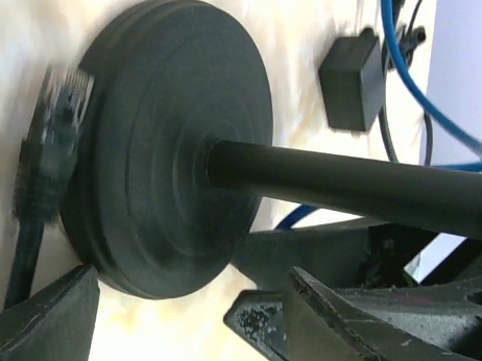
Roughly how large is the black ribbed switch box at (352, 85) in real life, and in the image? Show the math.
Real size ≈ 5.7 cm
Endpoints: (345, 36), (359, 130)
Apparent size = √((359 - 345)² + (130 - 36)²) = 95 px
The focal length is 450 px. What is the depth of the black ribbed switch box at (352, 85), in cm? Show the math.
Distance from the camera = focal length · real size / apparent size = 450 · 5.7 / 95 = 27.0 cm
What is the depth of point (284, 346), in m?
0.15
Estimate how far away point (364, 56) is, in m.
0.25
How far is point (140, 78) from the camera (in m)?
0.13
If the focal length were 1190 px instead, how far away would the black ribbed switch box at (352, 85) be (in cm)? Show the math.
Distance from the camera = focal length · real size / apparent size = 1190 · 5.7 / 95 = 71.4 cm
